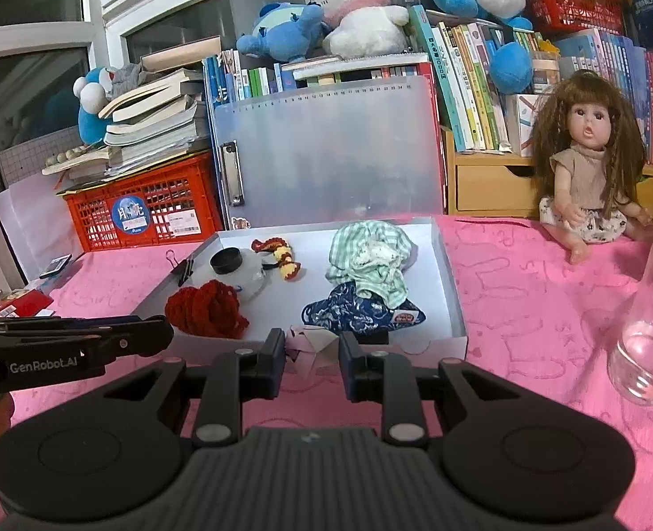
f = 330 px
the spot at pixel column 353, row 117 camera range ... 433 millimeters.
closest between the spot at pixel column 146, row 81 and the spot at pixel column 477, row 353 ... The spot at pixel column 477, row 353.
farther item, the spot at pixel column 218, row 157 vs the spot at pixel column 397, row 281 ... The spot at pixel column 218, row 157.
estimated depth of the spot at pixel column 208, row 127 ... 478 millimeters.
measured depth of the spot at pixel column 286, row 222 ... 495 millimeters.
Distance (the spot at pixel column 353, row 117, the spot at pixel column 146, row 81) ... 364 millimeters.
